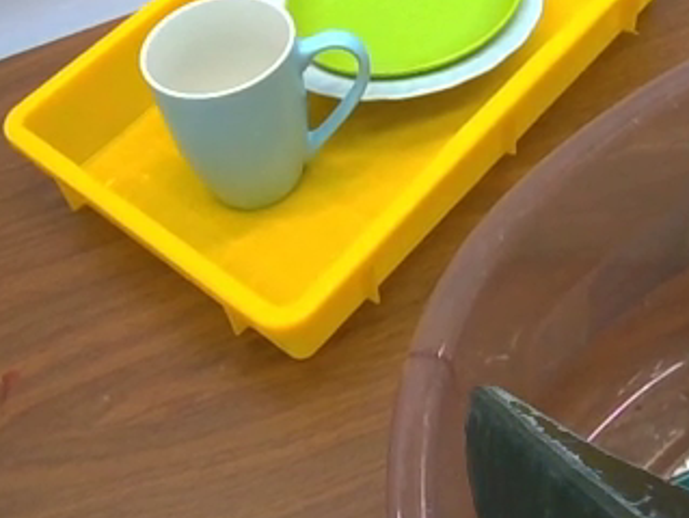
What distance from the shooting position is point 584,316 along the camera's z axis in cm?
35.6

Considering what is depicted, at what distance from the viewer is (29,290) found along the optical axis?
491 mm

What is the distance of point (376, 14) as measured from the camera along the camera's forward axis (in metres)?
0.54

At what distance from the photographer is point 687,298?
0.40 meters

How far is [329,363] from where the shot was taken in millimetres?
438

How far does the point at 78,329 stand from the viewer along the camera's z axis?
470mm

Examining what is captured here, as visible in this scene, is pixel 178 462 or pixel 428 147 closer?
pixel 178 462

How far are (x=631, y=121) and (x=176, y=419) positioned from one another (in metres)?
0.26

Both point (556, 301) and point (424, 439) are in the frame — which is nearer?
point (424, 439)

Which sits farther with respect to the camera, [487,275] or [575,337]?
[575,337]

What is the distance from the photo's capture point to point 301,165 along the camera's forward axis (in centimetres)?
49.3

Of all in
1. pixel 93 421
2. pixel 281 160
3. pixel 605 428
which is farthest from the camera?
pixel 281 160

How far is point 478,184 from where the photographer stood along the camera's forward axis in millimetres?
495

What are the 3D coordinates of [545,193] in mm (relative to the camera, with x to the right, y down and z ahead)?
(67, -22, 291)

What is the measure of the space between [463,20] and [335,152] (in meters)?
0.11

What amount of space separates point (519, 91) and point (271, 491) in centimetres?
23.9

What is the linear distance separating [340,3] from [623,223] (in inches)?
11.14

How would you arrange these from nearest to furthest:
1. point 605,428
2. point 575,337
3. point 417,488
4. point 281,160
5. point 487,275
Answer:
point 417,488
point 487,275
point 575,337
point 605,428
point 281,160

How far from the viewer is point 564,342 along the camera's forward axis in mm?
357

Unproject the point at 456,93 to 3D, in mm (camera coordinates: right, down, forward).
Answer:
(69, -103, 533)

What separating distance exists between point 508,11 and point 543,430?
17.11 inches

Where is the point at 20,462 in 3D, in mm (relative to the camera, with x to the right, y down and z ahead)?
(-169, 107, 424)

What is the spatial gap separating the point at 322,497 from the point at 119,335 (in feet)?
0.49
